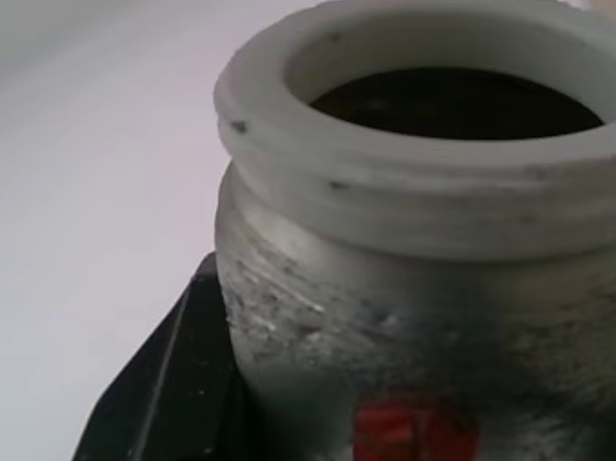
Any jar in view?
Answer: yes
